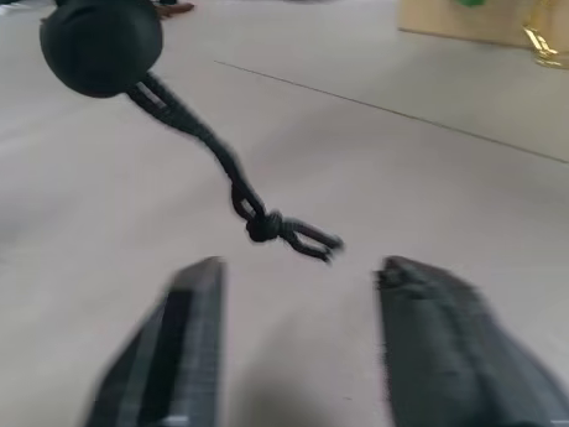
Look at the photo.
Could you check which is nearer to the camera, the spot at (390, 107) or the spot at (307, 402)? Between the spot at (390, 107) and the spot at (307, 402), the lens is nearest to the spot at (307, 402).
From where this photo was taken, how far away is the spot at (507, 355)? Measured from the camera, the spot at (507, 355) is 6.7 centimetres away.
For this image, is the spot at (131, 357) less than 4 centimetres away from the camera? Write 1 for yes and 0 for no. 0
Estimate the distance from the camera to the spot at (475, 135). Seen from the camera, the spot at (475, 135) lies at a depth of 22.2 centimetres.
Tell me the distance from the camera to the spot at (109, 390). The camera sees the spot at (109, 390) at a depth of 6.3 centimetres.
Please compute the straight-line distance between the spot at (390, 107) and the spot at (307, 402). Measured point to point, the spot at (390, 107) and the spot at (307, 402) are 18.1 centimetres apart.
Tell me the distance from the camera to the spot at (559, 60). From the viewpoint of this photo, the spot at (559, 60) is 28.4 centimetres away.
